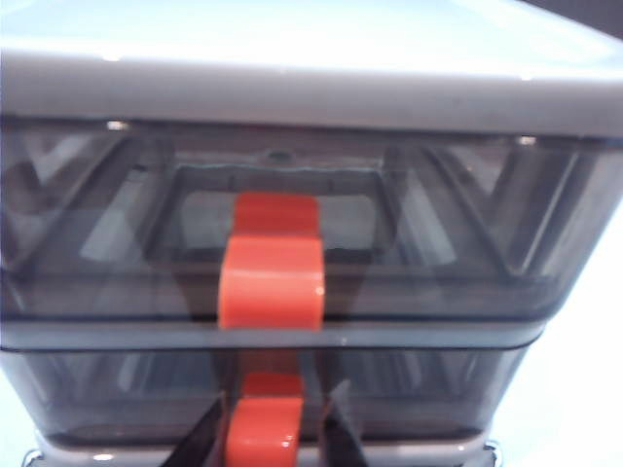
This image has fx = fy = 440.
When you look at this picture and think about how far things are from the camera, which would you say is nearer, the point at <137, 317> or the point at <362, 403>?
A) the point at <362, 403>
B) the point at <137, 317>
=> B
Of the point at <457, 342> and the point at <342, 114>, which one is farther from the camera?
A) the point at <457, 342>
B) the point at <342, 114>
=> A
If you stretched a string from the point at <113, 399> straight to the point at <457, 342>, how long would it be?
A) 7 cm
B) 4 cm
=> A
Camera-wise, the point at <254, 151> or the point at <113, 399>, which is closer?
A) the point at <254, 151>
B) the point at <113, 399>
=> A
